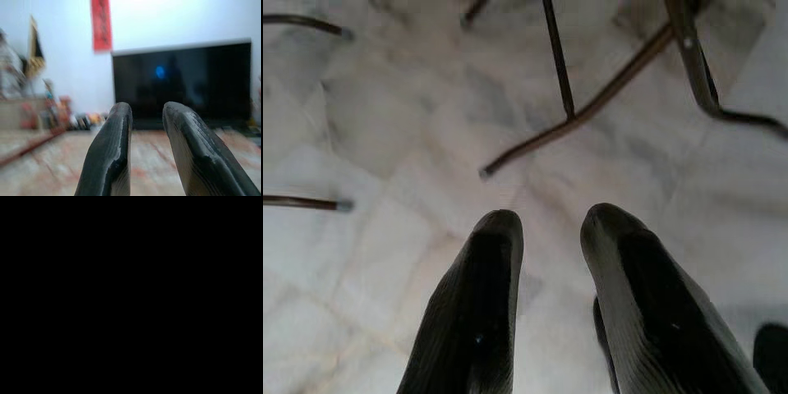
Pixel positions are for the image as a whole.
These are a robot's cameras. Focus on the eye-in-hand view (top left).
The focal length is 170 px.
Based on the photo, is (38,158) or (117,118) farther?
(38,158)

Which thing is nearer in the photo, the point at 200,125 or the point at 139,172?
the point at 200,125

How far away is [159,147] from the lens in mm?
670

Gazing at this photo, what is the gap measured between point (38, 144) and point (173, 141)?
0.94m

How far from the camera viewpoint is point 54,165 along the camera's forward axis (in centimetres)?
57.5

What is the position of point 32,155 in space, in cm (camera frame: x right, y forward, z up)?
(-40.5, 68.2, -24.5)

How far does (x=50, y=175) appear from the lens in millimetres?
508

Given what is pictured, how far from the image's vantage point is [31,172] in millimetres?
538

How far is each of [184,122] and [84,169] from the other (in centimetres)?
4.4

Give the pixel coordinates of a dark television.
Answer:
(183, 81)

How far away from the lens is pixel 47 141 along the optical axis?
0.91m

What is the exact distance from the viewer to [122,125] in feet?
0.23

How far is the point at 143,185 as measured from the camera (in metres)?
0.43

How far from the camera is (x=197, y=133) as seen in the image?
0.06m

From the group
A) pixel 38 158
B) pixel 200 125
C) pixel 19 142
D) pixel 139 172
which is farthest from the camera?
pixel 19 142

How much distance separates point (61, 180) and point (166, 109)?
1.652 ft

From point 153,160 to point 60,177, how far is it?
0.985 feet

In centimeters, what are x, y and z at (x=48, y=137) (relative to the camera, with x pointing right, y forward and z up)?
(-45.7, 92.6, -23.6)
